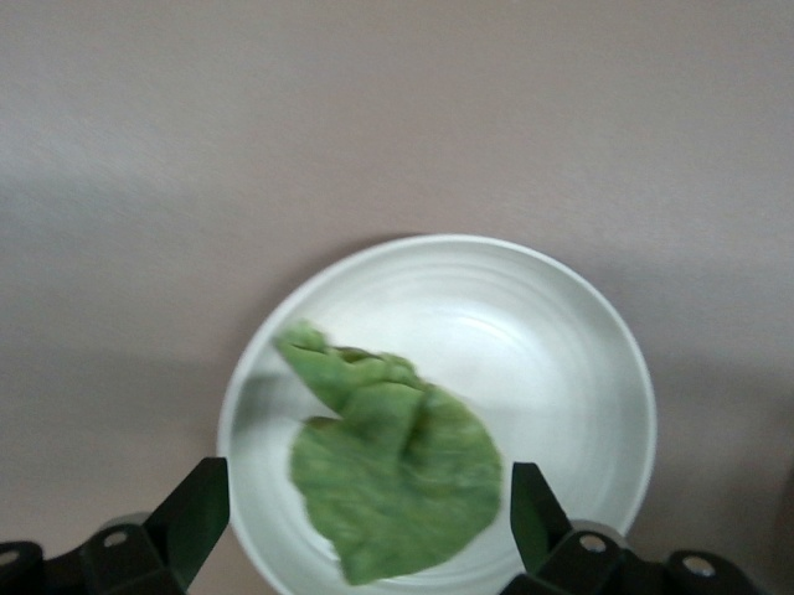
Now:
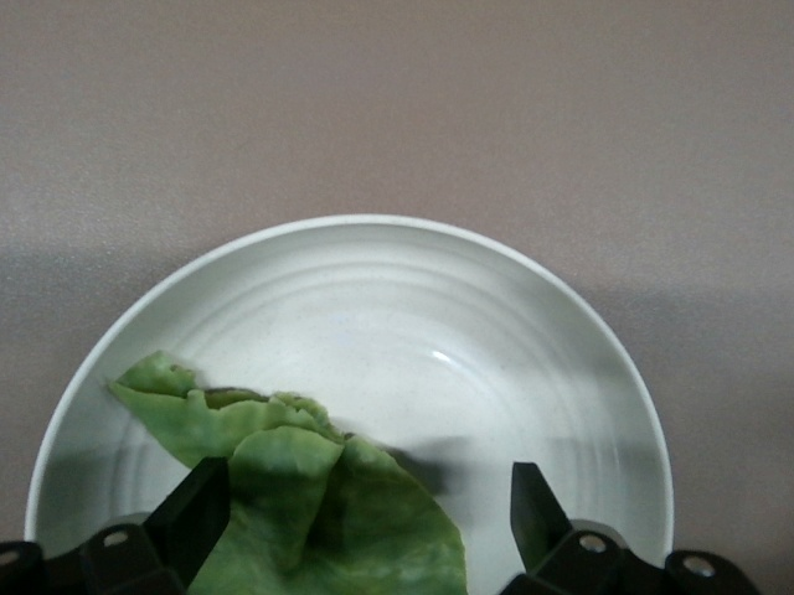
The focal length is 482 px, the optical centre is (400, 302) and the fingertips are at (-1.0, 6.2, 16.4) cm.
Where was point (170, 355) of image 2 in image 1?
[312, 322]
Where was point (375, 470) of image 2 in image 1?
[446, 410]
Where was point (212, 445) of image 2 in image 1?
[339, 386]
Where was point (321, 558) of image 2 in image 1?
[408, 468]
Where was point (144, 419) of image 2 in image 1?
[297, 366]
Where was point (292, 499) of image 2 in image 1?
[389, 430]
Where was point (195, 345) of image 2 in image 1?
[327, 315]
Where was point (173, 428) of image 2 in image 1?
[315, 372]
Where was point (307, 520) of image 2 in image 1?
[397, 442]
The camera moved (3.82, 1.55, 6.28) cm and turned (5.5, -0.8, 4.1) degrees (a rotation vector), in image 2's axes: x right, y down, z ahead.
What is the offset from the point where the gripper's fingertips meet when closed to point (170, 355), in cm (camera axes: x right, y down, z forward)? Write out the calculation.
Match in image 1: (312, 322)
Lens distortion: small
Corrected for the turn = (312, 322) rotated by (-5.5, 0.8, -4.1) degrees = (321, 375)
Parallax in x = 321 − 170 = 151 px
Pixels from centre = 321 − 400 = -79 px
Depth = (focal length × move right − pixels from centre × move ahead) ÷ parallax = (482 × 3.82 − (-79) × 6.28) ÷ 151 = (1841.24 − (-496.12)) ÷ 151 = 2337.36 ÷ 151 = 15.5 cm
Right of the camera = (x − centre x) × depth ÷ focal length = (170 − 400) × 15.5 ÷ 482 = -7.4 cm
Down from the camera = (y − centre y) × depth ÷ focal length = (355 − 302) × 15.5 ÷ 482 = 1.7 cm
Offset = (right, down, depth) − fingertips = (-7.4, 1.7, 15.5) − (-1.0, 6.2, 16.4) = (-6.4, -4.5, -0.9) cm
Between the fingers? no
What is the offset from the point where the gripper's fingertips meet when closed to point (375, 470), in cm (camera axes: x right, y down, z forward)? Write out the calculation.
Match in image 1: (446, 410)
Lens distortion: small
Corrected for the turn = (446, 410) rotated by (-5.5, 0.8, -4.1) degrees = (464, 456)
Parallax in x = 464 − 375 = 89 px
Pixels from centre = 464 − 400 = 64 px
Depth = (focal length × move right − pixels from centre × move ahead) ÷ parallax = (482 × 3.82 − 64 × 6.28) ÷ 89 = (1841.24 − 401.92) ÷ 89 = 1439.32 ÷ 89 = 16.2 cm
Right of the camera = (x − centre x) × depth ÷ focal length = (375 − 400) × 16.2 ÷ 482 = -0.8 cm
Down from the camera = (y − centre y) × depth ÷ focal length = (470 − 302) × 16.2 ÷ 482 = 5.6 cm
Offset = (right, down, depth) − fingertips = (-0.8, 5.6, 16.2) − (-1.0, 6.2, 16.4) = (0.2, -0.6, -0.2) cm
Between the fingers? yes
